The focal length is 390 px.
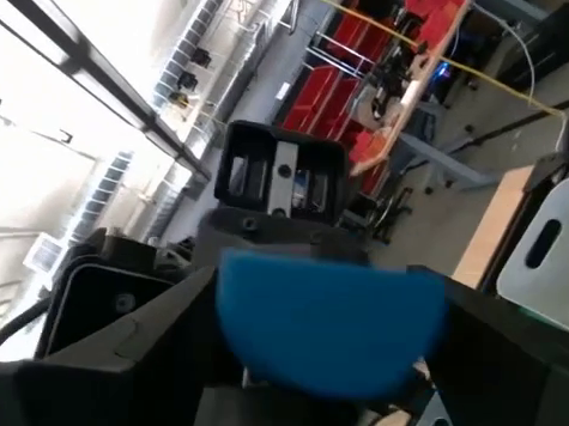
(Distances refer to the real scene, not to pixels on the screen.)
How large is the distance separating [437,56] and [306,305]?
243.7cm

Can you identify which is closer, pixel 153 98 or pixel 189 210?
pixel 153 98

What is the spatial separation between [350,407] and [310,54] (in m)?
4.60

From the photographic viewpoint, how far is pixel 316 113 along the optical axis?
4.02 m

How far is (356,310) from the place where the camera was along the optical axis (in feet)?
0.21

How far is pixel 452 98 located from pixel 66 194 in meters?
3.91

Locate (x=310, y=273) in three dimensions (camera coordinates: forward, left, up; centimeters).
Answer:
(6.6, -0.4, -1.0)

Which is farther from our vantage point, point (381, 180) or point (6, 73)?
point (381, 180)

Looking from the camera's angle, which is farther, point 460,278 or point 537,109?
point 537,109

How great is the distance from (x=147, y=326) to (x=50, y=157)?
3.66m

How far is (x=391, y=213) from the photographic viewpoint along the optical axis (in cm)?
382.7

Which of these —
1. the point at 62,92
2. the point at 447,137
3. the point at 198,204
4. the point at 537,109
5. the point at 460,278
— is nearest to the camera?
the point at 460,278

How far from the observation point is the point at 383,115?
7.832 ft

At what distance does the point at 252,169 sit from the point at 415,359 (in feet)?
0.41

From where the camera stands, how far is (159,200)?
4286 millimetres

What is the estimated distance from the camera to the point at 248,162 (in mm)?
177

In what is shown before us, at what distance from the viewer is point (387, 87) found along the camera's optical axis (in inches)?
93.84

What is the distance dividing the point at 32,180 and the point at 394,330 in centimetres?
369.2

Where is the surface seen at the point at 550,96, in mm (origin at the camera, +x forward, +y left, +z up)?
(2281, -1550, 680)

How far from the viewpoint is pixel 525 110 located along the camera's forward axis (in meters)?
2.49

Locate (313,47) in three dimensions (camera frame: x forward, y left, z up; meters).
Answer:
(4.294, -0.316, 1.837)

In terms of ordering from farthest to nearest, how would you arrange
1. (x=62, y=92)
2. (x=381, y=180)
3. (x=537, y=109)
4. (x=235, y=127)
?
(x=381, y=180) > (x=62, y=92) > (x=537, y=109) > (x=235, y=127)

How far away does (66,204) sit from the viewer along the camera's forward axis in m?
3.65
